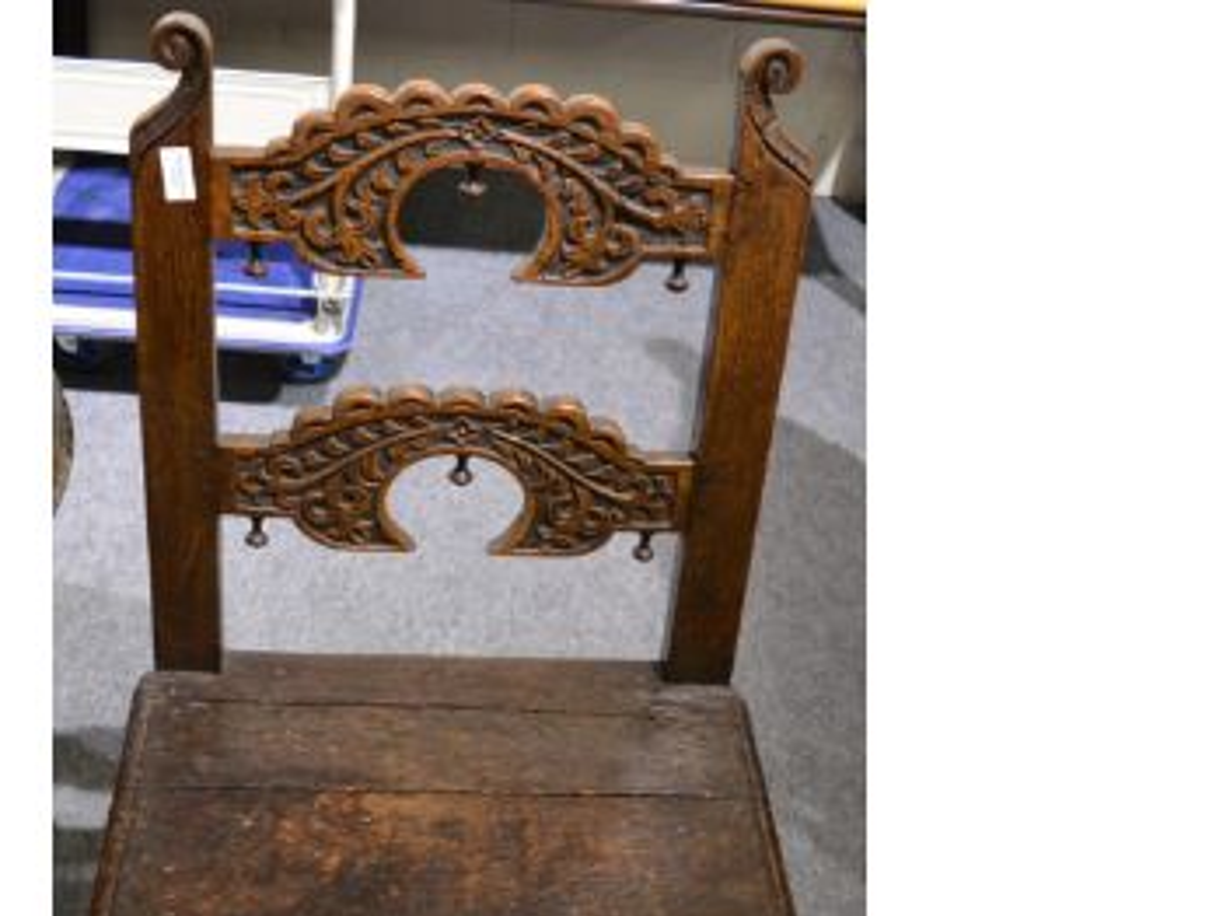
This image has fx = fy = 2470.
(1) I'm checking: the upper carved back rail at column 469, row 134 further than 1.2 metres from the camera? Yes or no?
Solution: yes
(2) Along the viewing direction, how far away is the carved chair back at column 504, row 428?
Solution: about 1.64 metres
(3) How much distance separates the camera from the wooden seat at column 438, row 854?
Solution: about 1.62 metres
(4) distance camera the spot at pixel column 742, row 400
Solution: about 1.64 metres
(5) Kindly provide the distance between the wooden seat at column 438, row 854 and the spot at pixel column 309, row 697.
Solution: about 0.18 metres
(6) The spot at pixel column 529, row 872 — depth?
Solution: about 1.62 metres
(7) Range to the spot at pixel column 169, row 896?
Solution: about 1.58 metres
